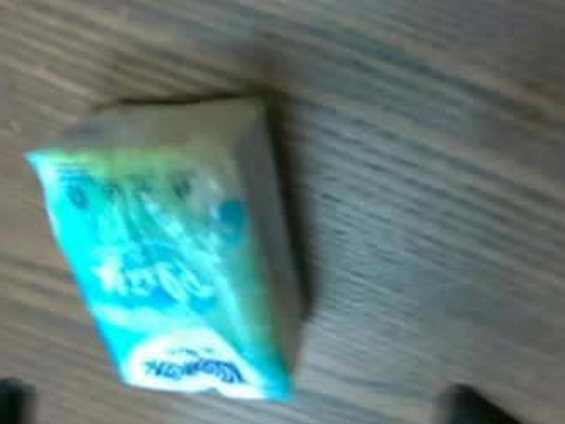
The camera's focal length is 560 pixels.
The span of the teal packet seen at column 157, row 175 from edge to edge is 2.0 inches.
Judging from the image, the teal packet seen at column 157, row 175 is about 2.9 inches long.
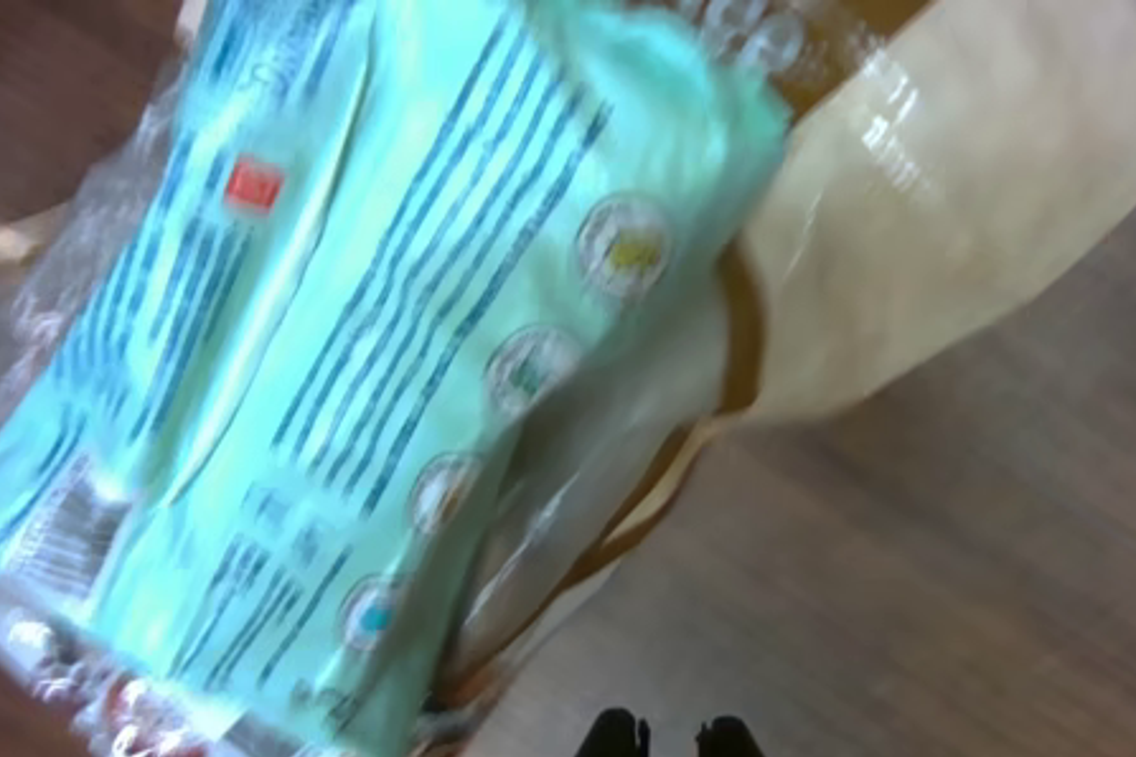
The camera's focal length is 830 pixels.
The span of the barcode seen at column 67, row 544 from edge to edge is 0.4 inches.
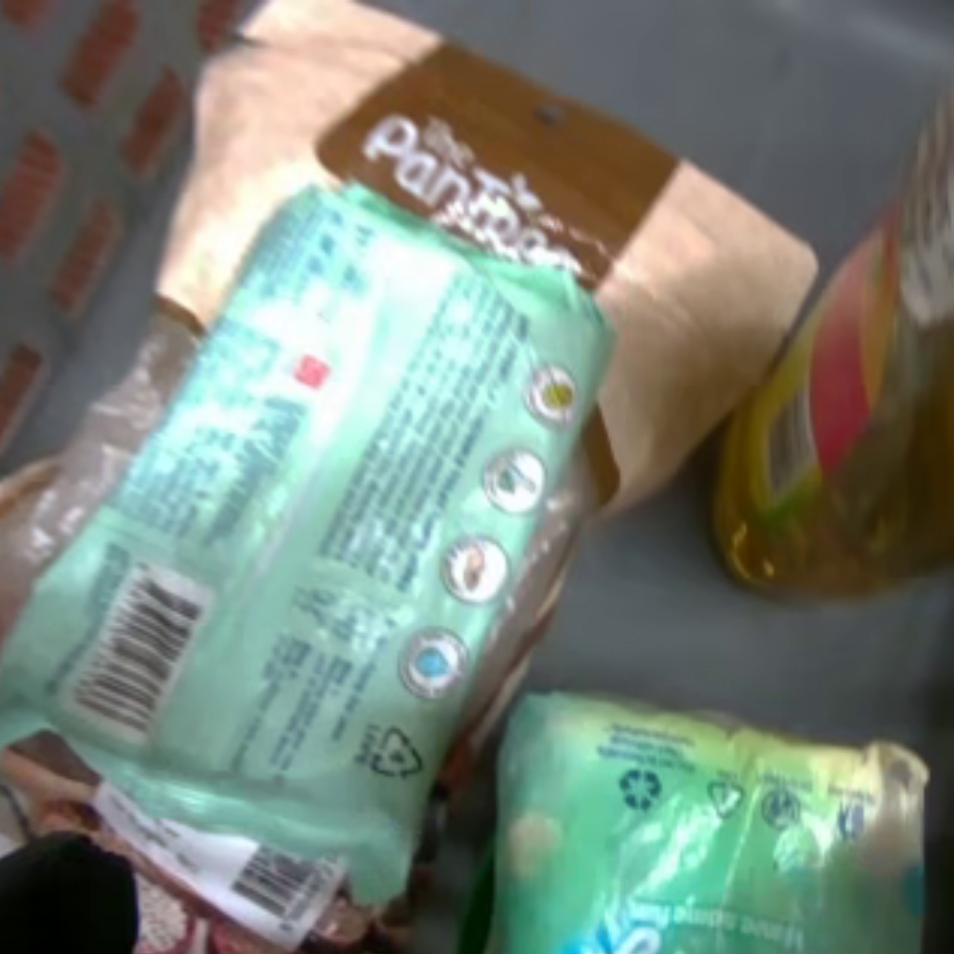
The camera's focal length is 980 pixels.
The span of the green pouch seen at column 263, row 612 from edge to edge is 2.8 inches.
